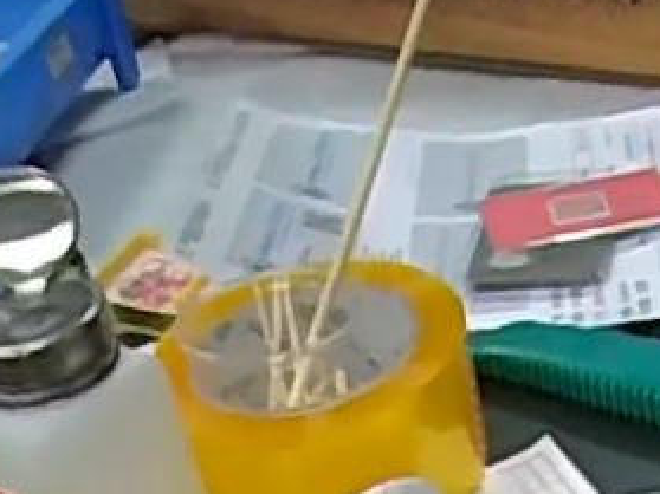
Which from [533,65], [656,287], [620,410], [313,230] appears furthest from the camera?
[533,65]

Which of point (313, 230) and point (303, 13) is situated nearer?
point (313, 230)

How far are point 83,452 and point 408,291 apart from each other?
0.14m

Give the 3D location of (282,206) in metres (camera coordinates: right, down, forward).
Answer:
(-0.021, -0.018, 0.642)

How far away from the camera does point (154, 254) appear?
2.155 ft

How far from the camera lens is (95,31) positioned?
844mm

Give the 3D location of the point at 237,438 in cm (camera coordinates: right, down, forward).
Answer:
(-2.8, 5.9, 45.4)

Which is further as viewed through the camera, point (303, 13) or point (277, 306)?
point (303, 13)

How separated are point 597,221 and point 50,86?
0.950 ft

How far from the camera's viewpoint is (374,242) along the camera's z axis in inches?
25.83

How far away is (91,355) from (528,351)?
0.19m

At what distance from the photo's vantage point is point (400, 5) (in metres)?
0.79

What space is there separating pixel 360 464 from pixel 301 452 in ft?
0.07

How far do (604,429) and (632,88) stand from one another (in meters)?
0.28

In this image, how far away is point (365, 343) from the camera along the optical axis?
53.5 centimetres

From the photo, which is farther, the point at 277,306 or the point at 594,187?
the point at 594,187

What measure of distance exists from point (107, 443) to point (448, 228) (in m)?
0.29

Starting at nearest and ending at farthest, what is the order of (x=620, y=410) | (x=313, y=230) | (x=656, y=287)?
(x=620, y=410) → (x=656, y=287) → (x=313, y=230)

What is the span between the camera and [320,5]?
82.6cm

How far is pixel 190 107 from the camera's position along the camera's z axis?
811mm

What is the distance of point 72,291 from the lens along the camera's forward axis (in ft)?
1.33

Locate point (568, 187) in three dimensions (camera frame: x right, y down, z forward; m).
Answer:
(0.109, -0.027, 0.656)

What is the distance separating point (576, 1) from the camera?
759 millimetres
